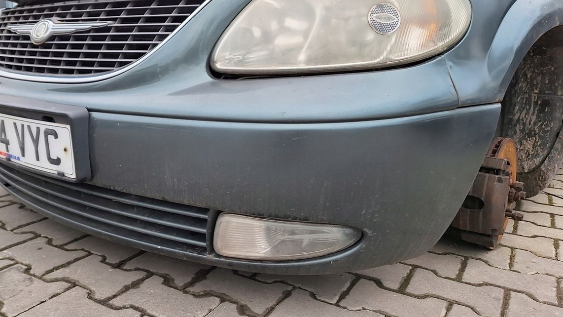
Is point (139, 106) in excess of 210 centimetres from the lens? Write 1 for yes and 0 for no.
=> 0
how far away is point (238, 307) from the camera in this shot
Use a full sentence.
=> The distance between the lens and point (238, 307) is 132.1 centimetres.
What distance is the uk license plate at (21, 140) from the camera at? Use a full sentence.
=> Looking through the camera, the uk license plate at (21, 140) is about 140.9 centimetres away.
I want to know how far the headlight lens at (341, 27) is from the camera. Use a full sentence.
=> The z-distance from the camera to the headlight lens at (341, 27) is 116.6 centimetres.
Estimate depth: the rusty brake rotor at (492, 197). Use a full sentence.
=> Looking through the camera, the rusty brake rotor at (492, 197) is about 143.8 centimetres away.
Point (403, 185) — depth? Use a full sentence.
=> Along the camera's viewing axis, point (403, 185) is 114.4 centimetres out.
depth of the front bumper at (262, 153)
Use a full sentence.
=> From where the picture was taken, the front bumper at (262, 153) is about 113.9 centimetres away.
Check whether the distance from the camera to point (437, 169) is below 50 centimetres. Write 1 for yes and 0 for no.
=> 0
